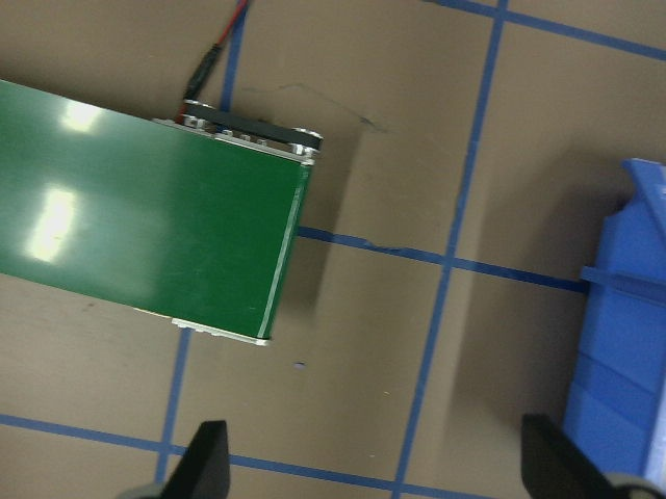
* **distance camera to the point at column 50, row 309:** 18.1 in.
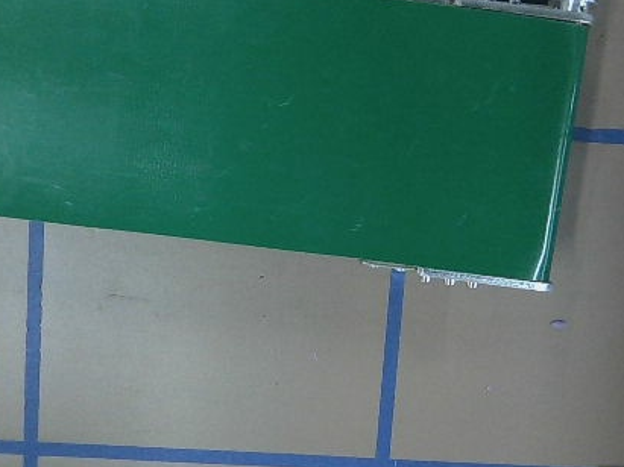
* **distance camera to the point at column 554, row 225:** 16.1 in.
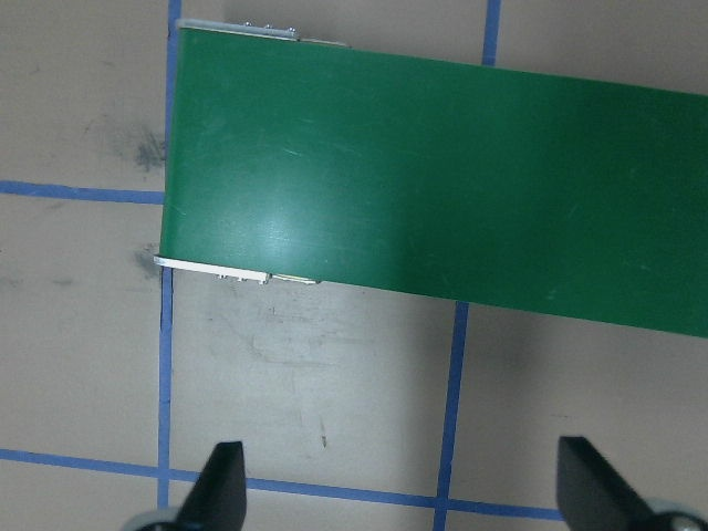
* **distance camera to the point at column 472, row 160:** 13.0 in.
